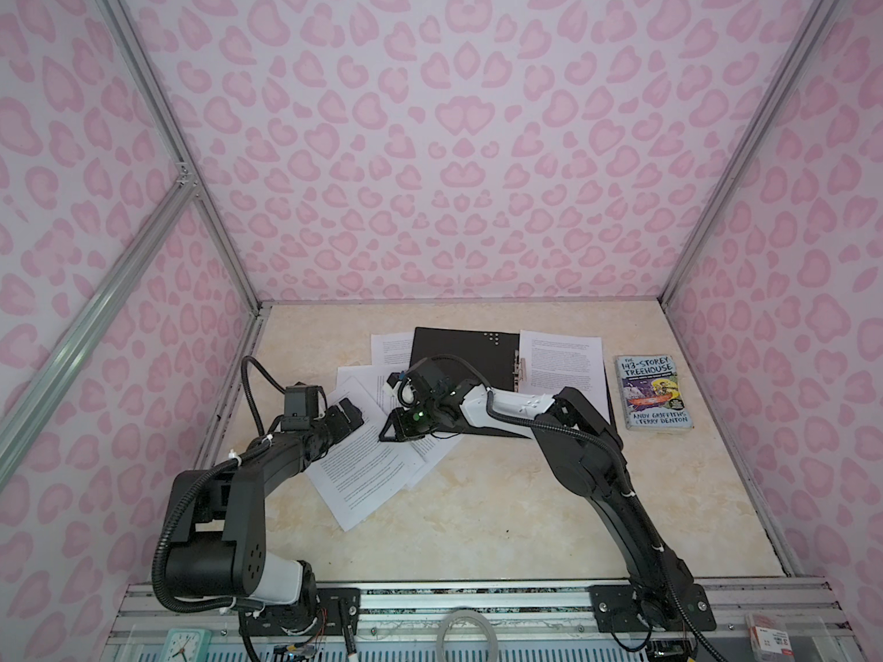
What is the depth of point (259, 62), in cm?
81.1
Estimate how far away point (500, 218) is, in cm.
107.0
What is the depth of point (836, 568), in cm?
76.2
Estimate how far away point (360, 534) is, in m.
0.84
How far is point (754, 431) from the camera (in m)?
0.95
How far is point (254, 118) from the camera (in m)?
0.89
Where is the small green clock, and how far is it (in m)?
(180, 644), 0.702 m
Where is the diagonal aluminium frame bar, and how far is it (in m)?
(121, 274), 0.732 m
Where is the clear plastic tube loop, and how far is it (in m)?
(485, 622), 0.737 m
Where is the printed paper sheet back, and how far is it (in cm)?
(387, 350), 112.9 cm
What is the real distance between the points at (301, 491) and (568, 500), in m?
0.55
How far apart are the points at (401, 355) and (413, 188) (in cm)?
41.0
